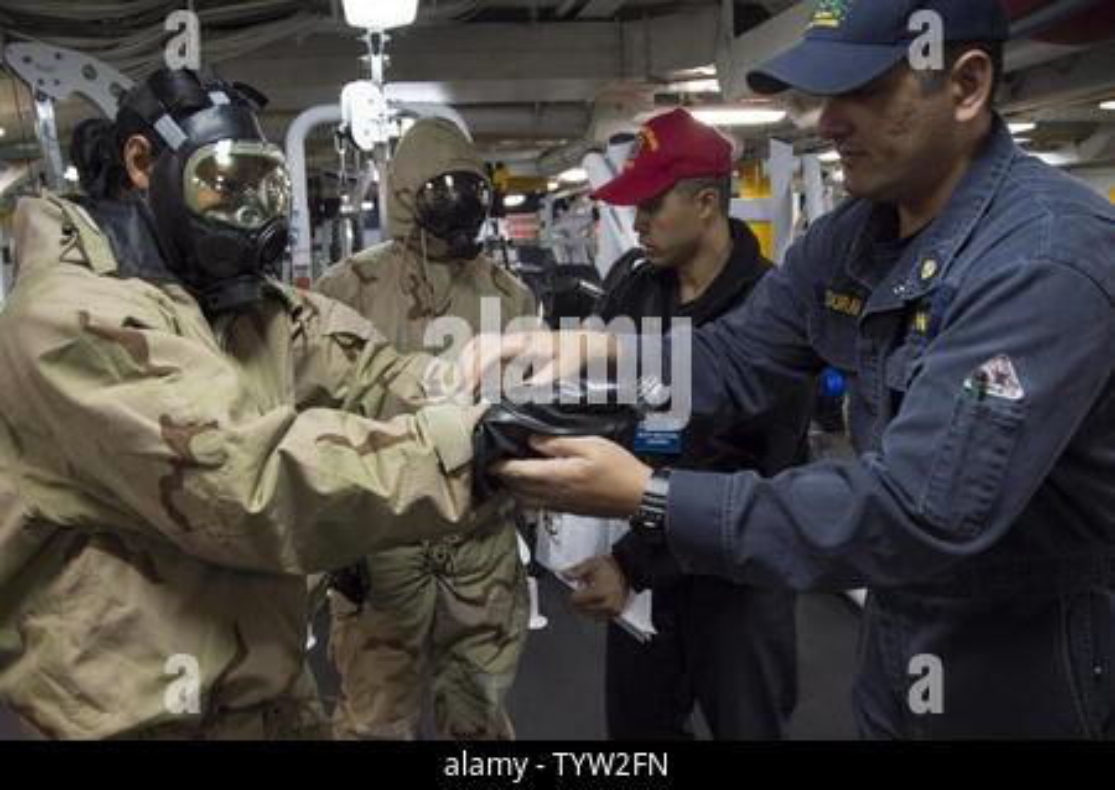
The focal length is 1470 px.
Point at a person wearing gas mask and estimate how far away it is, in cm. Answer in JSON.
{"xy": [457, 575], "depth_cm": 289.1}
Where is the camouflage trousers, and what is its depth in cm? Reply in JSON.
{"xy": [432, 640], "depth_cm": 292.9}
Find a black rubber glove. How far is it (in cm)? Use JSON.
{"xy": [551, 422], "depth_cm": 194.5}
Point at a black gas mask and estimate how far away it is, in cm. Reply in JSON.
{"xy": [216, 194], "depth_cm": 204.2}
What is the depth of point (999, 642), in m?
1.932
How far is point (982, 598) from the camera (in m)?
1.918
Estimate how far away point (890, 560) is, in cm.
179.2
